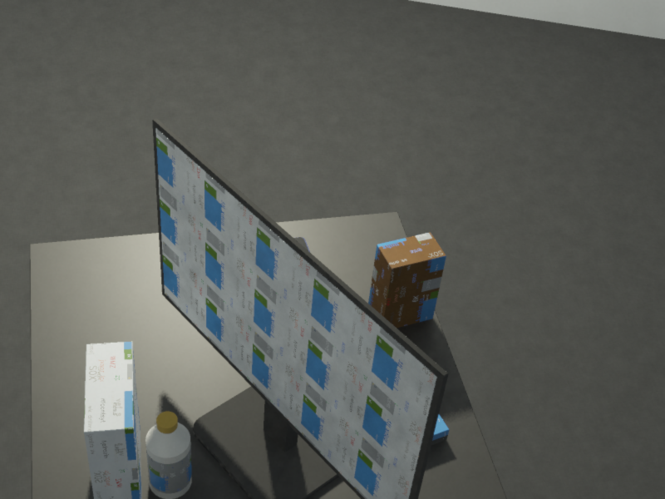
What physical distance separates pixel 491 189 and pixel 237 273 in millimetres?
1968

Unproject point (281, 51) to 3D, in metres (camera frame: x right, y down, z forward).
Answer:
(-0.188, -0.729, 3.773)

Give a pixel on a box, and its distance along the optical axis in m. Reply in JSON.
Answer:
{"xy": [112, 422], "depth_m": 1.373}

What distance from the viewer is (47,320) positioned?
1782mm

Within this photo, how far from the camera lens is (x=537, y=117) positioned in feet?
11.797

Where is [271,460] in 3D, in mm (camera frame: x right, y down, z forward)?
(-95, 328, 1599)

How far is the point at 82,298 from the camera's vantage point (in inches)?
71.83

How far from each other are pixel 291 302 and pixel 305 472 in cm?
35.6

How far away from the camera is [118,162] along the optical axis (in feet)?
10.657

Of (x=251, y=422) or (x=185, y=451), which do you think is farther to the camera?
(x=251, y=422)

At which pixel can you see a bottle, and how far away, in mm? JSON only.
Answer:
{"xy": [169, 457], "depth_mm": 1473}

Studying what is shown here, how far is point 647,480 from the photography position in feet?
8.312

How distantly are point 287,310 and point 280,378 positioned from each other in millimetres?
150

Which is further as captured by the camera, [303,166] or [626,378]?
[303,166]

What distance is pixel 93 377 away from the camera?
1.424m

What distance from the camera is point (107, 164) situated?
323.8cm

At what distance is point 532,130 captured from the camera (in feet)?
11.606

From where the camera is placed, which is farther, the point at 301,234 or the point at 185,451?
the point at 301,234

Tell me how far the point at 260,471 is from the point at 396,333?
49.2 centimetres
